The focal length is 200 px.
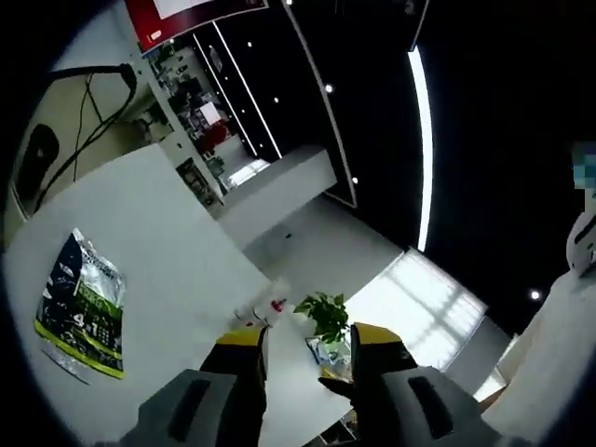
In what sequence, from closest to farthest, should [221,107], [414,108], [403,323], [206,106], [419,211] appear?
[414,108] → [403,323] → [419,211] → [206,106] → [221,107]

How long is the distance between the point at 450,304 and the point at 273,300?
2687 millimetres

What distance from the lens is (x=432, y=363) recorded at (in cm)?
164.8

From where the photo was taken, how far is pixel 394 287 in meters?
2.494

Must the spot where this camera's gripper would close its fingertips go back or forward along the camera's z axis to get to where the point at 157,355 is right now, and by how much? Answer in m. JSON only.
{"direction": "forward", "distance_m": 0.040}

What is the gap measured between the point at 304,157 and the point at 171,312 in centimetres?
317.1

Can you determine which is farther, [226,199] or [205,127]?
[205,127]

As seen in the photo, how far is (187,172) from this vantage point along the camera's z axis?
315.5 centimetres

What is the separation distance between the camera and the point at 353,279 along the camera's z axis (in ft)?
9.023

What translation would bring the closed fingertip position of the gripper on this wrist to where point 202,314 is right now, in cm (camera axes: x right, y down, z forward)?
(-22.0, 12.0, 23.0)

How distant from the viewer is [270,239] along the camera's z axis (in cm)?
368.1

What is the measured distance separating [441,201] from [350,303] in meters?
1.805

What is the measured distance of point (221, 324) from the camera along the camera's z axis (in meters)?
0.398

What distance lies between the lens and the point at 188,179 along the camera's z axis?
322.6cm

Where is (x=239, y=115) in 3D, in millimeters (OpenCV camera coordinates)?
(-1814, -3218, 4410)

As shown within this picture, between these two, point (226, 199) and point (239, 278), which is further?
point (226, 199)

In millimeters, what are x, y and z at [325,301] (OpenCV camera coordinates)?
(126, 446, 1263)

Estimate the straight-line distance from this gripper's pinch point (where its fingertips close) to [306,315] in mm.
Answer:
1223

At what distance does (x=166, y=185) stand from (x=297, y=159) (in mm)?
2801

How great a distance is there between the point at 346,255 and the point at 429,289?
1.390 metres

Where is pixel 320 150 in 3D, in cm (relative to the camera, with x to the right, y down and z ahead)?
(23.8, -142.5, 311.2)

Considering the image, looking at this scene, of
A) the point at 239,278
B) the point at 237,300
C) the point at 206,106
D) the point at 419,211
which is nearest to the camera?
the point at 237,300

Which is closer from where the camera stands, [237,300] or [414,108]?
[237,300]

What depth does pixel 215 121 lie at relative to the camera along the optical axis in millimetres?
3816

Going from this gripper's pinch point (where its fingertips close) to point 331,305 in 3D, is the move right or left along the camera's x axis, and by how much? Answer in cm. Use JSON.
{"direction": "right", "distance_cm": 16.7}

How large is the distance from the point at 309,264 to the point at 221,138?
3203mm

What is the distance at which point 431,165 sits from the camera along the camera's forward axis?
1.483m
